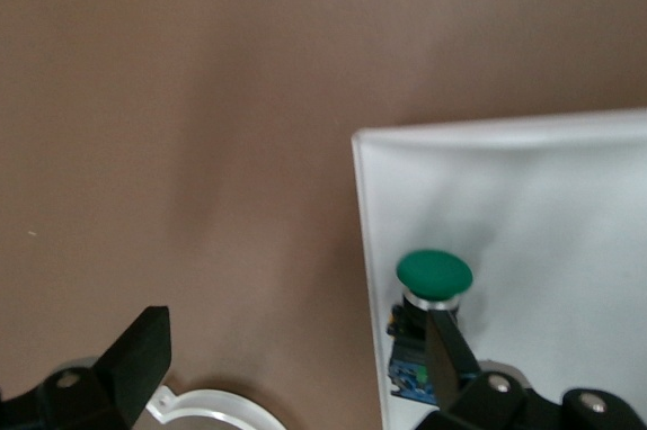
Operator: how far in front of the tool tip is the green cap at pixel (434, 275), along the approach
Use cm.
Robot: The green cap at pixel (434, 275): 11 cm.
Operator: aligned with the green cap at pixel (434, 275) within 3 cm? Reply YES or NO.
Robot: NO
